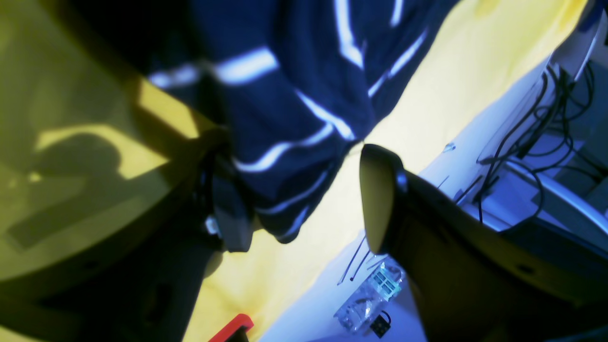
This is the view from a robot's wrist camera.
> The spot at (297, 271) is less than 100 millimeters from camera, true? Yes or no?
No
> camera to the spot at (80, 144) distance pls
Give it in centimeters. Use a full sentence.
The spot at (80, 144) sits 7.3 centimeters from the camera.
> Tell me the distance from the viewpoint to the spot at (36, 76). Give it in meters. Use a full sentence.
Measured from the camera, the spot at (36, 76) is 0.059 meters away.
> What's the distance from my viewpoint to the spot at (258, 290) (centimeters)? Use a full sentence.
Measured from the camera, the spot at (258, 290) is 20.9 centimeters away.
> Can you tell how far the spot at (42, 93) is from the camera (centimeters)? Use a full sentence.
The distance between the lens and the spot at (42, 93) is 6.1 centimeters.
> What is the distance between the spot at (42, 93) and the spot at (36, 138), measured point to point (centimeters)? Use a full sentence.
Measured in 3D, the distance from the spot at (42, 93) to the spot at (36, 138) is 1.3 centimeters.
